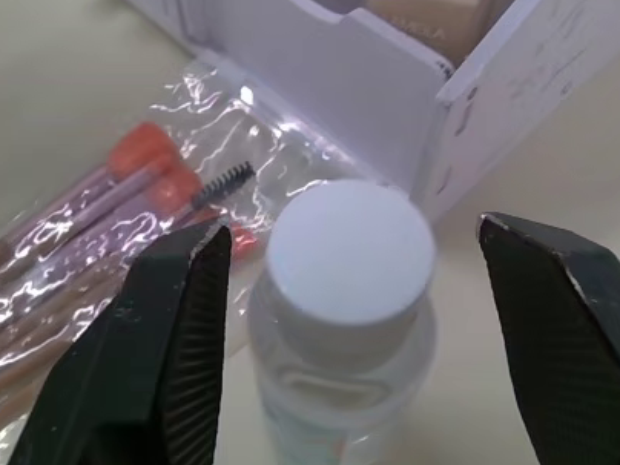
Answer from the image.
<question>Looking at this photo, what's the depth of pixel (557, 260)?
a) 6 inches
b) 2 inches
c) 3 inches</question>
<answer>c</answer>
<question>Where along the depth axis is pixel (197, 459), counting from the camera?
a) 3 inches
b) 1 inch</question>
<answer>a</answer>
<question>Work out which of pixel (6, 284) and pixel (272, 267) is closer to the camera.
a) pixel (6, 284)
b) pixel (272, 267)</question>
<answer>b</answer>
